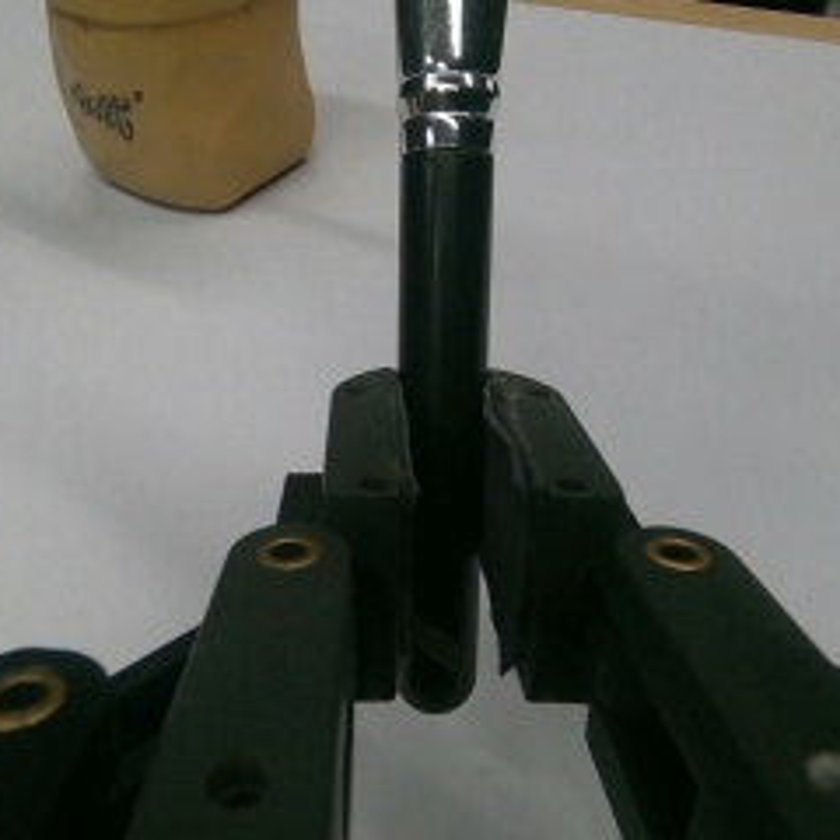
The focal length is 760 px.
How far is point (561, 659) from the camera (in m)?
0.078
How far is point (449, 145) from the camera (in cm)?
8.2
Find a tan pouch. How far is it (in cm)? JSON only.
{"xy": [183, 82], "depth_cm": 21.5}
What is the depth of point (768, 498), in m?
0.154
